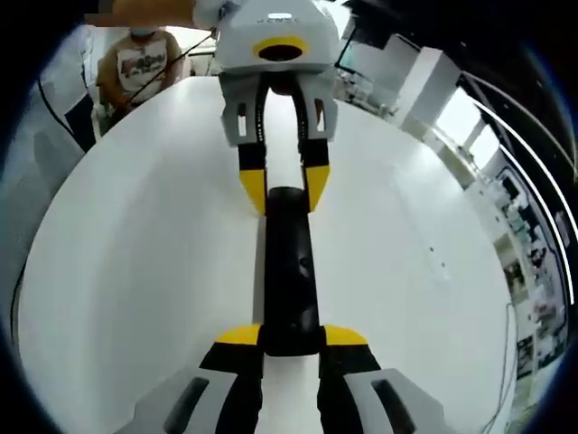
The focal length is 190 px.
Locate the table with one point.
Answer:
(117, 253)

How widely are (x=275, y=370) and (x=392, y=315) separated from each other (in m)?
0.13

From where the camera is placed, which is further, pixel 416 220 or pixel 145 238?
pixel 416 220

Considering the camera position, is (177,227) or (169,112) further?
(169,112)

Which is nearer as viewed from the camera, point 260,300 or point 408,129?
point 260,300

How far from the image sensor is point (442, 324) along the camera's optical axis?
0.557ft

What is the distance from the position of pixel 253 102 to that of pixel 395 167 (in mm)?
359

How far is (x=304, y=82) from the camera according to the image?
120 millimetres

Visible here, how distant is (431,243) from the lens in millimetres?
250

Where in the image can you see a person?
(144, 63)

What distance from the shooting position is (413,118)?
96.51 inches

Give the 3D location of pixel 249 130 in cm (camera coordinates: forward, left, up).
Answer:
(14.3, 3.4, 8.6)

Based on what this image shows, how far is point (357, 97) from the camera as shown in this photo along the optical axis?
224.4 cm

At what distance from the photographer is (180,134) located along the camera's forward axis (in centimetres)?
23.7

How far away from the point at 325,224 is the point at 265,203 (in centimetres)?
6.9

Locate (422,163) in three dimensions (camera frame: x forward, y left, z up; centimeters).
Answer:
(49.0, -43.4, 23.0)

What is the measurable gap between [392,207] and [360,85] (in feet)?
7.14

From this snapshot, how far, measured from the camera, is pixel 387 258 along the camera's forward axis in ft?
0.67

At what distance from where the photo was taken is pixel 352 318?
0.499 ft
